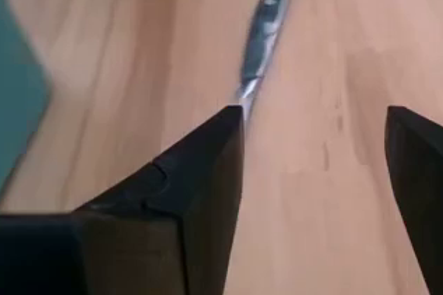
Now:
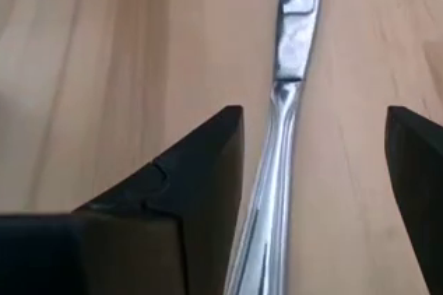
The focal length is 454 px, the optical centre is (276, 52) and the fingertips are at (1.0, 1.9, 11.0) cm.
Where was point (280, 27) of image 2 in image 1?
[249, 44]
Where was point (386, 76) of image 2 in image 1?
[316, 82]
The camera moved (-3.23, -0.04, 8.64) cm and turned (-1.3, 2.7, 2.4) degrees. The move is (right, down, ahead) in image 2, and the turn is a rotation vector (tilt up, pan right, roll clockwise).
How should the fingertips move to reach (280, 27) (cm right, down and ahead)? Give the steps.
Same point in image 1: (249, 44)
Lens distortion: small
With the camera's turn undone = (249, 44) rotated by (1.3, -2.7, -2.4) degrees = (227, 35)
Parallax in x = 227 − 280 = -53 px
Pixels from centre = 227 − 276 = -49 px
Depth = (focal length × move right − pixels from centre × move ahead) / parallax = (454 × (-3.23) − (-49) × 8.64) / (-53) = (-1466.42 − (-423.36)) / (-53) = -1043.06 / (-53) = 19.7 cm
Right of the camera = (x − centre x) × depth / focal length = (280 − 276) × 19.7 / 454 = 0.2 cm
Down from the camera = (y − centre y) × depth / focal length = (27 − 52) × 19.7 / 454 = -1.1 cm
From the fingertips = (right, down, depth) − fingertips = (0.2, -1.1, 19.7) − (1.0, 1.9, 11.0) = (-0.8, -3.0, 8.7) cm
Would closing now pinch that exact spot? no
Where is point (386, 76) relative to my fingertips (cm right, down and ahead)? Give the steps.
Same point in image 1: (316, 82)
Lens distortion: small
With the camera's turn undone = (316, 82) rotated by (1.3, -2.7, -2.4) degrees = (295, 70)
Parallax in x = 295 − 386 = -91 px
Pixels from centre = 295 − 276 = 19 px
Depth = (focal length × move right − pixels from centre × move ahead) / parallax = (454 × (-3.23) − 19 × 8.64) / (-91) = (-1466.42 − 164.16) / (-91) = -1630.58 / (-91) = 17.9 cm
Right of the camera = (x − centre x) × depth / focal length = (386 − 276) × 17.9 / 454 = 4.3 cm
Down from the camera = (y − centre y) × depth / focal length = (76 − 52) × 17.9 / 454 = 0.9 cm
From the fingertips = (right, down, depth) − fingertips = (4.3, 0.9, 17.9) − (1.0, 1.9, 11.0) = (3.3, -1.0, 6.9) cm
Would closing now pinch that exact spot? no
